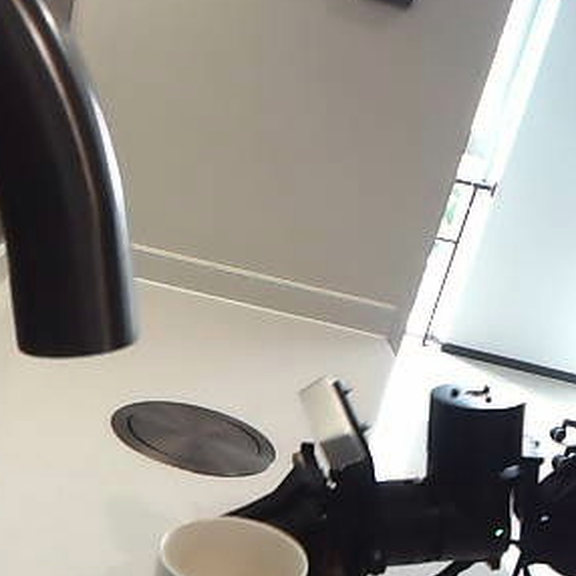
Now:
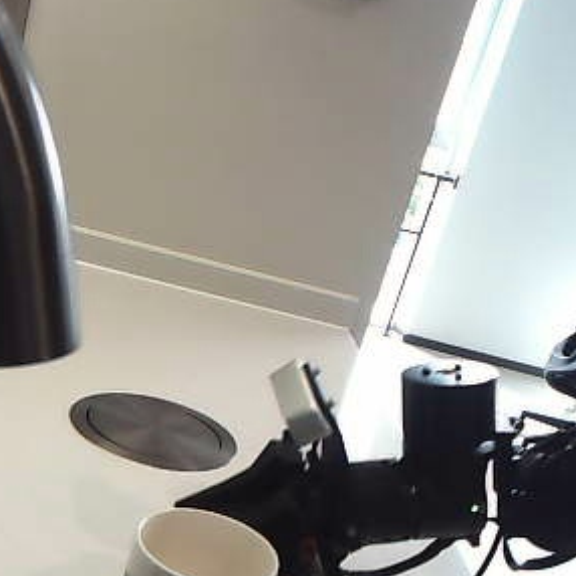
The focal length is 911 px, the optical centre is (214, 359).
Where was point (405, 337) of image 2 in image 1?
[443, 346]
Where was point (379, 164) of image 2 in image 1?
[414, 173]
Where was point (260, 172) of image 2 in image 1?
[296, 183]
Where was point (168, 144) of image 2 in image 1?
[204, 157]
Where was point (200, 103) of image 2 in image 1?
[235, 116]
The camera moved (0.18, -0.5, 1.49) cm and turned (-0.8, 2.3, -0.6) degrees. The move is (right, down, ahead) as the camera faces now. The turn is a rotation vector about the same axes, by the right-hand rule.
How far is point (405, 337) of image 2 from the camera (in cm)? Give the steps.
Match in image 1: (443, 346)
Lens distortion: small
Without the rotation = (443, 346) rotated by (0.8, -2.3, 0.6) degrees = (405, 336)
Parallax in y = 336 - 337 = -1 px, too small to triangulate
Depth ≈ 447.4 cm
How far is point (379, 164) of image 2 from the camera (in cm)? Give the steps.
Match in image 1: (414, 173)
Lens distortion: small
Without the rotation = (414, 173) rotated by (0.8, -2.3, 0.6) degrees = (378, 163)
Parallax in x = 378 - 379 = -1 px, too small to triangulate
Depth ≈ 137.7 cm
